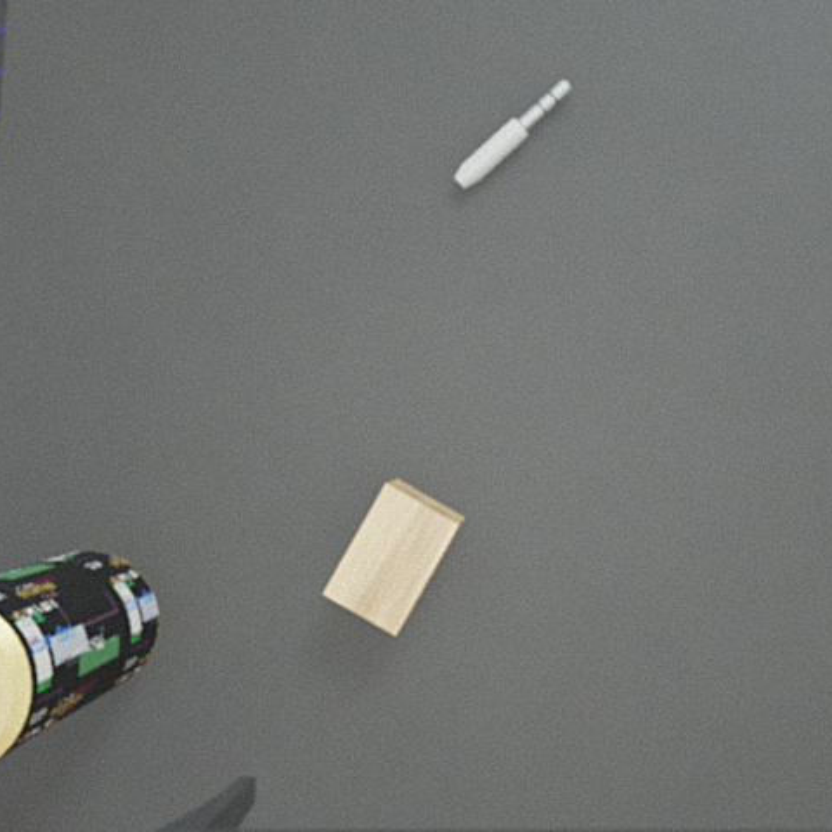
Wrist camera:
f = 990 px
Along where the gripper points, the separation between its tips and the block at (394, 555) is 28.8 centimetres.
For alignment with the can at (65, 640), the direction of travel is left.
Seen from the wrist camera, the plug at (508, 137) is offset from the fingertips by 1.8 centimetres left.
